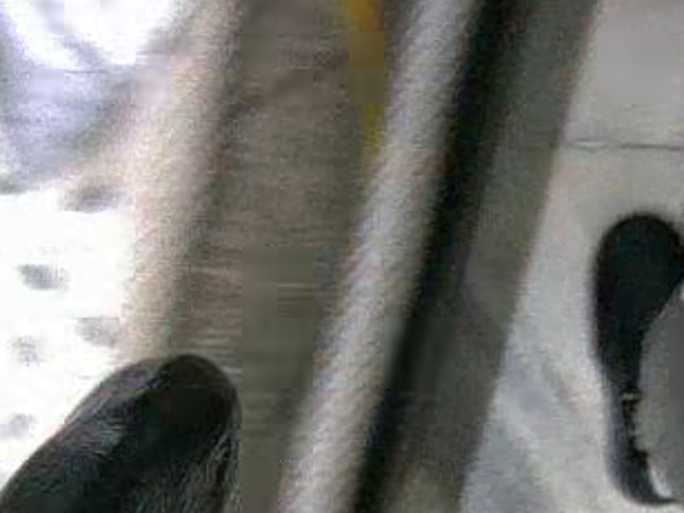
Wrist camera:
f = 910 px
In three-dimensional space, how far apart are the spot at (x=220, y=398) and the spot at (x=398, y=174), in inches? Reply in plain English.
About 6.4 inches, straight-line.
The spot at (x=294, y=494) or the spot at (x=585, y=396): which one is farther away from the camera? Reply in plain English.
The spot at (x=585, y=396) is deeper.
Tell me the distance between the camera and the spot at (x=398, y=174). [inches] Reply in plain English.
It's about 10.1 inches away.
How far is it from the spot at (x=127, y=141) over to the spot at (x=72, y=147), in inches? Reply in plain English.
0.5 inches or so.
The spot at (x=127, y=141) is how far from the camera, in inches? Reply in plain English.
Looks like 8.1 inches.
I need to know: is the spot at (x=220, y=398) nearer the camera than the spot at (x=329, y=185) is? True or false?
True
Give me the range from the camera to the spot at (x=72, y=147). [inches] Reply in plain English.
Its depth is about 8.0 inches.
